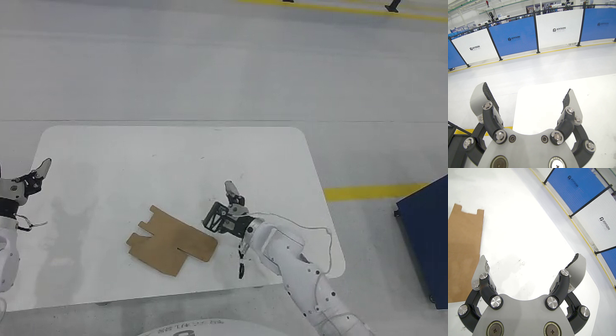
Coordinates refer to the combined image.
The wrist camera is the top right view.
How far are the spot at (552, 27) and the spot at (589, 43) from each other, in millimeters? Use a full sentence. The straight-line distance between the spot at (552, 27) and the spot at (589, 43) is 1503 mm.
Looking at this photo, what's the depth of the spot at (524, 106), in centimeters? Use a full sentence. Seen from the camera, the spot at (524, 106) lies at a depth of 39.6 cm.
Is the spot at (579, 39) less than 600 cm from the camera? Yes.
